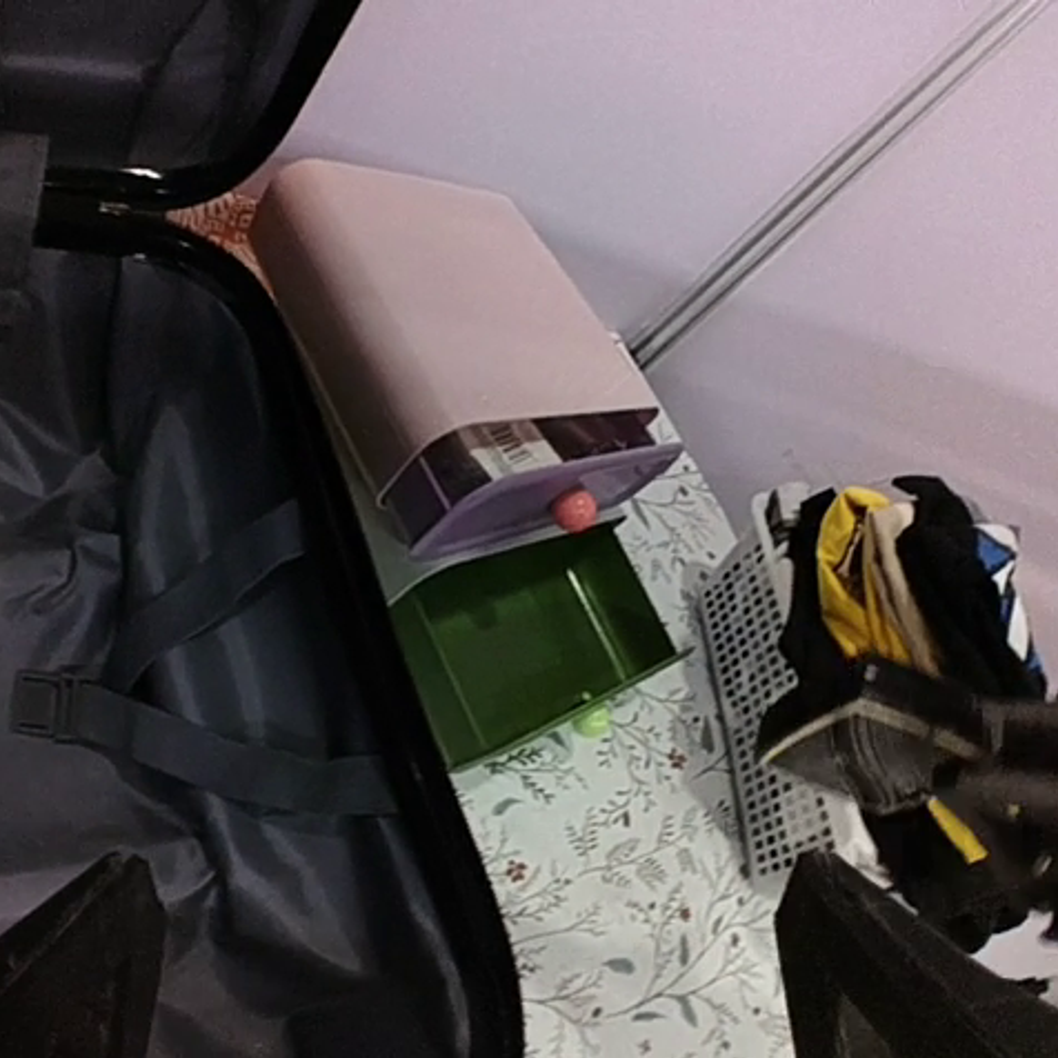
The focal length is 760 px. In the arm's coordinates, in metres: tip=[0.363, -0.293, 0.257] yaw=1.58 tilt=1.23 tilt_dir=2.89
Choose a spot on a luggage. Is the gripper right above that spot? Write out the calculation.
Luggage: at (107, 639)
Where the gripper would land: (117, 971)
Gap right in the image ≈ -0.035 m
Gap up in the image ≈ 0.136 m
Image right, in the arm's axes = (cos(yaw), sin(yaw)) = (cos(1.58), sin(1.58)) = (-0.009, 1.000)
Image up, in the arm's axes = (-sin(yaw), cos(yaw)) = (-1.000, -0.009)
Move = gap right · image right + gap up · image up = -0.035 · (-0.009, 1.000) + 0.136 · (-1.000, -0.009) = (-0.136, -0.036) m
Target = tip + move = (0.363, -0.293) + (-0.136, -0.036) = (0.227, -0.329) m
Distance to move = √((-0.136)² + (-0.036)²) = 0.141 m
Lined up (within 0.02 m)? 0.141 ≥ 0.02, so no
